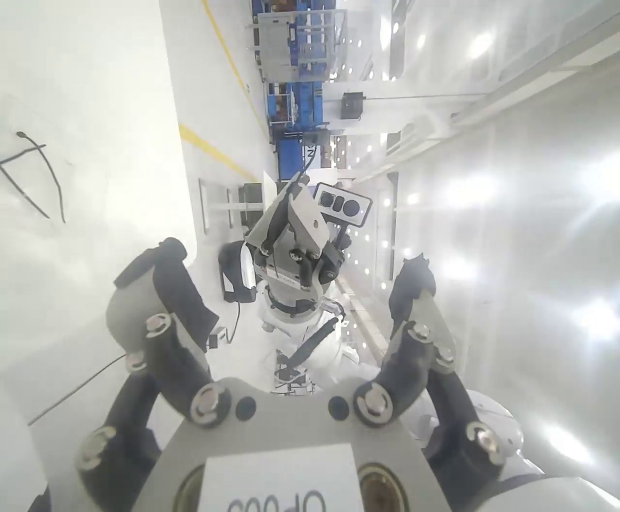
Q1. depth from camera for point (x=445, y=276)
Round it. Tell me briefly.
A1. Roughly 16 feet from the viewpoint.

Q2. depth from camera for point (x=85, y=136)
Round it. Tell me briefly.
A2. Roughly 1 foot from the viewpoint.

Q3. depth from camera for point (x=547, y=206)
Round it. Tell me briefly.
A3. Roughly 11 feet from the viewpoint.

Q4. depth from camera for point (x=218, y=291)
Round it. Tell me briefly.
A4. Roughly 7 feet from the viewpoint.

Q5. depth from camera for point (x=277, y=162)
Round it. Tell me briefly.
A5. Roughly 20 feet from the viewpoint.

